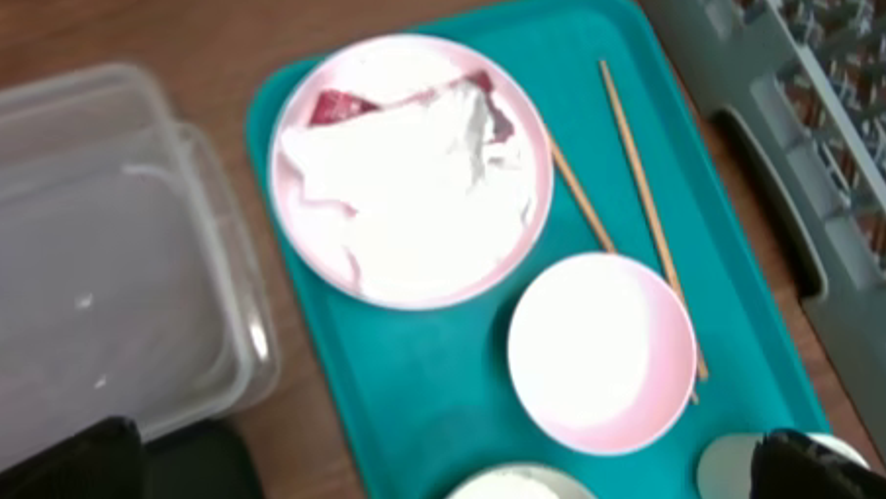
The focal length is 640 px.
**L/R offset to the small white cup from the tips?
Options: 174 mm right | 174 mm left**
174 mm right

**vertical offset of the small white cup from the tool axis in the tool frame?
Options: 236 mm down | 236 mm up**
236 mm down

